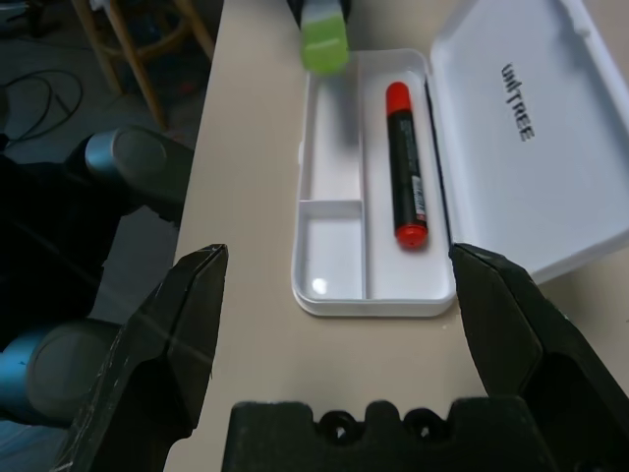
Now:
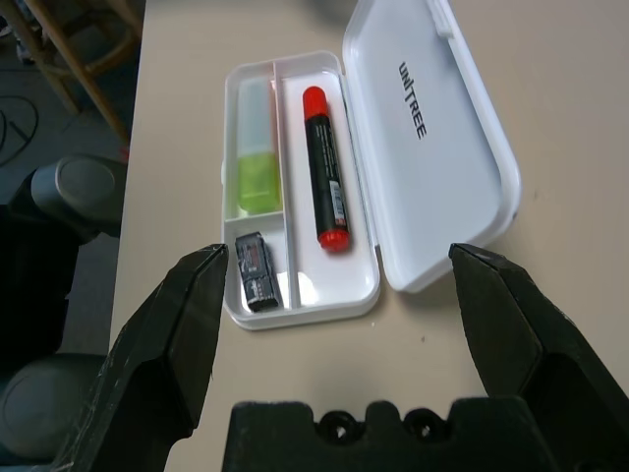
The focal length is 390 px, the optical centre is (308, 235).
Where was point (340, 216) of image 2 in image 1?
[421, 212]
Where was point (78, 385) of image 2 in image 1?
[105, 354]
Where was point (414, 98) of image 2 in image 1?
[519, 101]
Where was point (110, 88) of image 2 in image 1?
[156, 74]
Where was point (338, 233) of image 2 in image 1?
[418, 228]
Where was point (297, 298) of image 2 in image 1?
[367, 289]
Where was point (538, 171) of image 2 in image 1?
out of view
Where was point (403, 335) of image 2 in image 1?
hidden
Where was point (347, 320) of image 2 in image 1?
[418, 318]
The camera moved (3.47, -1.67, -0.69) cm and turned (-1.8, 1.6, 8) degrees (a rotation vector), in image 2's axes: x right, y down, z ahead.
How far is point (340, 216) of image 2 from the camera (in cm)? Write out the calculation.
In image 1: (421, 212)
Lens distortion: small
Corrected for the turn = (421, 212) rotated by (1.8, -1.6, -8) degrees = (405, 185)
Shift in x = 405 − 340 = 65 px
Pixels from centre = 405 − 308 = 97 px
Depth = (focal length × move right − pixels from centre × move ahead) ÷ shift = (390 × 3.47 − 97 × (-0.69)) ÷ 65 = (1353.3 − (-66.93)) ÷ 65 = 1420.23 ÷ 65 = 21.8 cm
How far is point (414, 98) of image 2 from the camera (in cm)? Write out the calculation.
In image 1: (519, 101)
Lens distortion: small
Corrected for the turn = (519, 101) rotated by (1.8, -1.6, -8) degrees = (486, 62)
Shift in x = 486 − 414 = 72 px
Pixels from centre = 486 − 308 = 178 px
Depth = (focal length × move right − pixels from centre × move ahead) ÷ shift = (390 × 3.47 − 178 × (-0.69)) ÷ 72 = (1353.3 − (-122.82)) ÷ 72 = 1476.12 ÷ 72 = 20.5 cm
